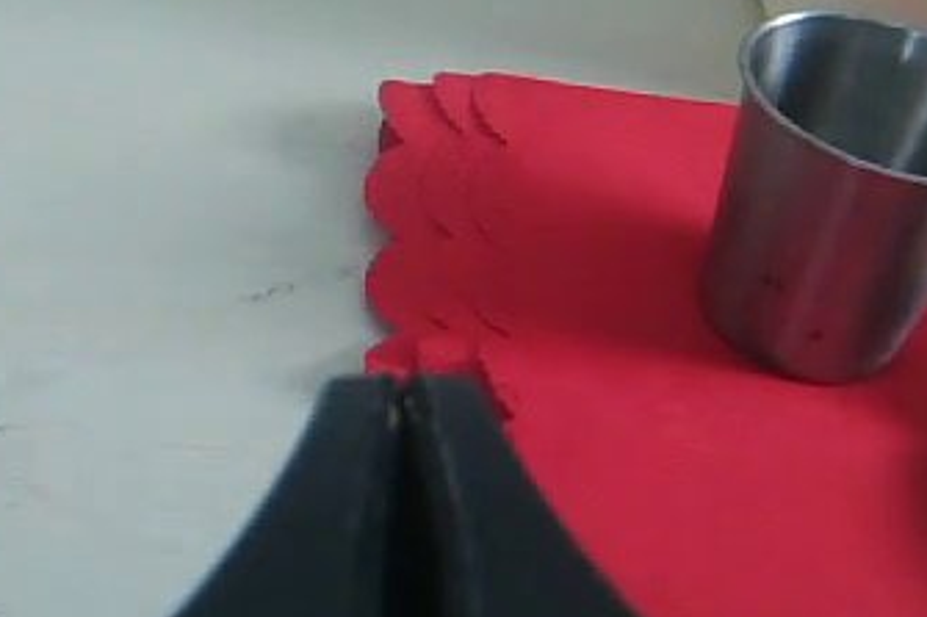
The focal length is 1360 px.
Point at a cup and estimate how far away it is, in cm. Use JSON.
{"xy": [881, 139], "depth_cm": 37.0}
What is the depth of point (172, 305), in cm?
36.3
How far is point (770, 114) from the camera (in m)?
0.33
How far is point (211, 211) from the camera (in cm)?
39.7
